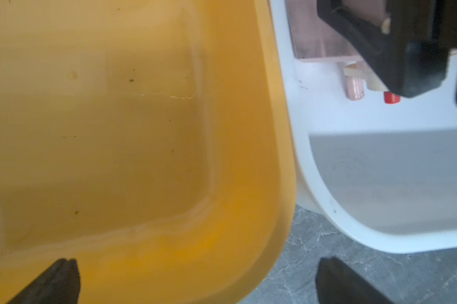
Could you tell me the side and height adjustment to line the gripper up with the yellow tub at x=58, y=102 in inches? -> Left: 3.5 inches, up: 0.9 inches.
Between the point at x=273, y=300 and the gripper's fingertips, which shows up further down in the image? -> The point at x=273, y=300.
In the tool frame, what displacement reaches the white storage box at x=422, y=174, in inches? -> Right: 7.3 inches, down: 1.7 inches, forward: 4.2 inches.
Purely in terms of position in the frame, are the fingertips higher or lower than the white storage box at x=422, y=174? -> Lower.
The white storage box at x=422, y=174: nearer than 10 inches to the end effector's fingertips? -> Yes.
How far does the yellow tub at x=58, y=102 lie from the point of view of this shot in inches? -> About 6.7 inches.
